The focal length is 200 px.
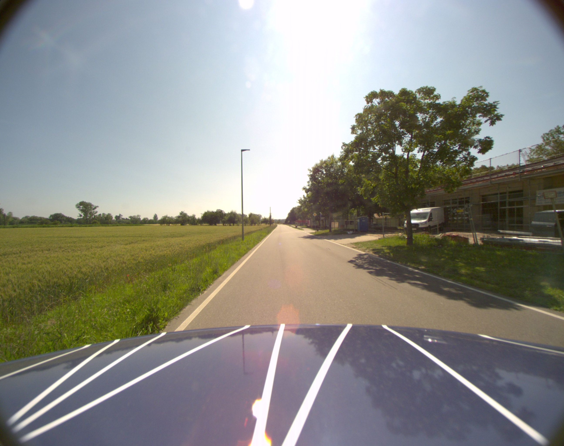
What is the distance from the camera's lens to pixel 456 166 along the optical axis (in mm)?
9873

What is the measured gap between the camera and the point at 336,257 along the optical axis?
9764mm

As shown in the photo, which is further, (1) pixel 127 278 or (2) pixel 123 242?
(2) pixel 123 242

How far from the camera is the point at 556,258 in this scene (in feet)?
19.6

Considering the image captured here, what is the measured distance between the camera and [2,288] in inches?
159

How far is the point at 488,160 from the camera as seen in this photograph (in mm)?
16790

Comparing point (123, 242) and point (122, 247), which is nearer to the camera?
point (122, 247)

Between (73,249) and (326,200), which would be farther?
(326,200)

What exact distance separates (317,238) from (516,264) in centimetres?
1520

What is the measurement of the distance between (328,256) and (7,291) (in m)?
9.82

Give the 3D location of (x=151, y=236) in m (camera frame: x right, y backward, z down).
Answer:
(-12.79, -19.24, 1.12)

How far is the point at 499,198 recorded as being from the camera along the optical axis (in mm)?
16518

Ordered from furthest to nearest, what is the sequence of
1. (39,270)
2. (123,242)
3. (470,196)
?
(470,196), (123,242), (39,270)

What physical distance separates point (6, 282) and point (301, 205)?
69.4 m

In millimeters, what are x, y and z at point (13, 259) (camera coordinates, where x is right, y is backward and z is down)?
(-10596, -7794, 1351)

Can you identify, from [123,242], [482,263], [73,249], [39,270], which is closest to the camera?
[39,270]

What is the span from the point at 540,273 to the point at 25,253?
19276 millimetres

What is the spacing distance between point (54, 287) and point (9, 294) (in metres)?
0.64

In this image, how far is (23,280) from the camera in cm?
454

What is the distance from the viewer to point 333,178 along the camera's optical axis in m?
29.2

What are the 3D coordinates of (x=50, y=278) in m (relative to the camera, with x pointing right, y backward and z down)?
(-5.25, -4.47, 1.21)

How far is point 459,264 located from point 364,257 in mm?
3574

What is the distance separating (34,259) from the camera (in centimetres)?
758
